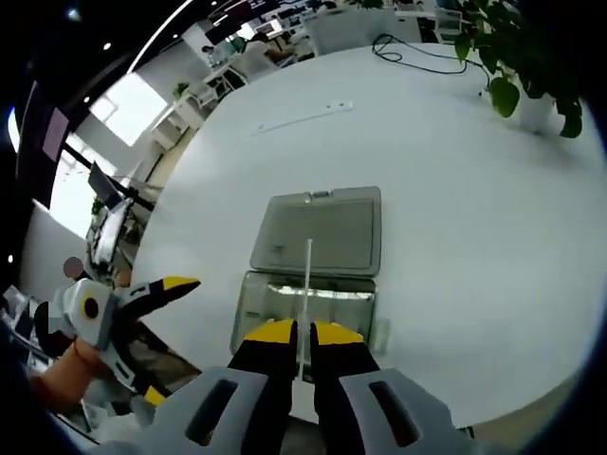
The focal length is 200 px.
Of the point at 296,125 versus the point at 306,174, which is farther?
the point at 296,125

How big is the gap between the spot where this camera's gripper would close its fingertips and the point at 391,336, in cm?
12.3

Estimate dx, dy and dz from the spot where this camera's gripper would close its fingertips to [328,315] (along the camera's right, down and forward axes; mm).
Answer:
(25, 38, 99)

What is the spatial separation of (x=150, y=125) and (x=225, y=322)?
545.5cm

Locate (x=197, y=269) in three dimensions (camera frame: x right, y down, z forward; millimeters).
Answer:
(-214, 76, 358)

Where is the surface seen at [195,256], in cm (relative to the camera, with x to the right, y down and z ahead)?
(-22.7, 5.2, 37.6)

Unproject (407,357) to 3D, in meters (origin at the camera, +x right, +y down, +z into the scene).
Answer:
(0.113, 0.138, 0.166)

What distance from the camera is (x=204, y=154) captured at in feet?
1.96

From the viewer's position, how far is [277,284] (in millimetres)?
267

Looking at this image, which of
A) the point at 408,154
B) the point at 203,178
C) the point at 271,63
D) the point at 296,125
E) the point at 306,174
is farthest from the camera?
the point at 271,63

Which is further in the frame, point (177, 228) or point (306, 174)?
point (177, 228)

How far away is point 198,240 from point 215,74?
348.2cm

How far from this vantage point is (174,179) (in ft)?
2.10

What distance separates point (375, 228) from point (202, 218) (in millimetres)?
377

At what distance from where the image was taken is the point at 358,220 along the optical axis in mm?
236

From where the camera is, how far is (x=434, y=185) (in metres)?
0.23

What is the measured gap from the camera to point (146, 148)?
335.7cm

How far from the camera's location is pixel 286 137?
0.42 metres

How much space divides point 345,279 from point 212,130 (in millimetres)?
786

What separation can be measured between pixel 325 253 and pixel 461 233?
176 mm

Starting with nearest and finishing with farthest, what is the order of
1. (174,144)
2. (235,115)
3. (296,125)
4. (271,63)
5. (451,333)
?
(451,333) < (296,125) < (235,115) < (271,63) < (174,144)

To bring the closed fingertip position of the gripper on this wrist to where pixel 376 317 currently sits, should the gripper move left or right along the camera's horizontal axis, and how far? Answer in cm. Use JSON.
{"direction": "right", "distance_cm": 7.7}

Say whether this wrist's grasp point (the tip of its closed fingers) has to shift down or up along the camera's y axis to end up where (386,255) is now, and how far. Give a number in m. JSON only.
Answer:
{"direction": "up", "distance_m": 0.033}

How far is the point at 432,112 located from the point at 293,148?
304mm

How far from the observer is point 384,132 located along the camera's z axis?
0.31 meters

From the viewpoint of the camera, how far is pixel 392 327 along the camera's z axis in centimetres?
18.9
